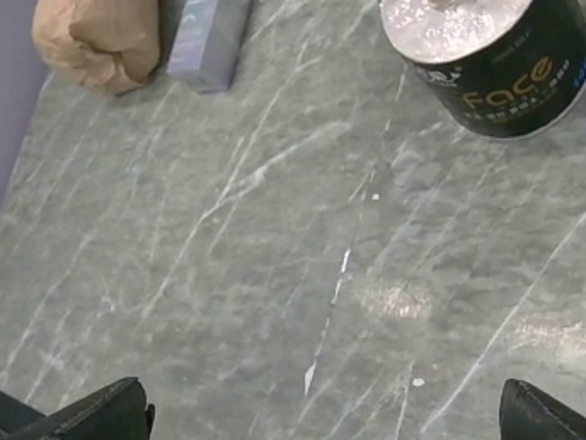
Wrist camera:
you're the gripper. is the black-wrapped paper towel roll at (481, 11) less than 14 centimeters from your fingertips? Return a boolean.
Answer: False
